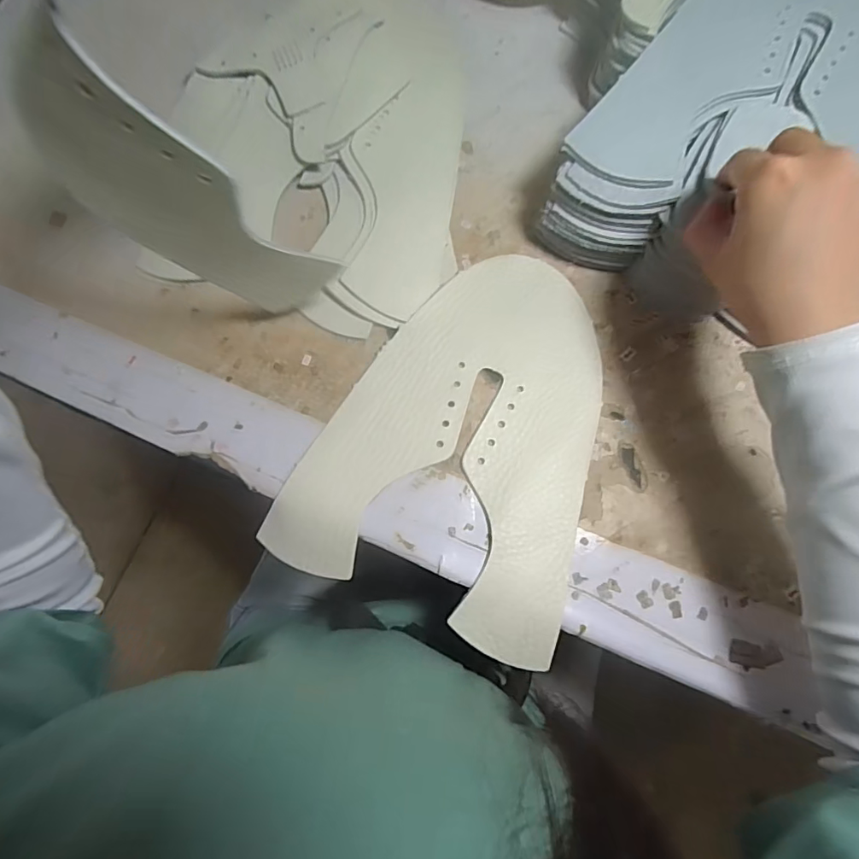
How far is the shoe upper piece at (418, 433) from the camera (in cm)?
34.2
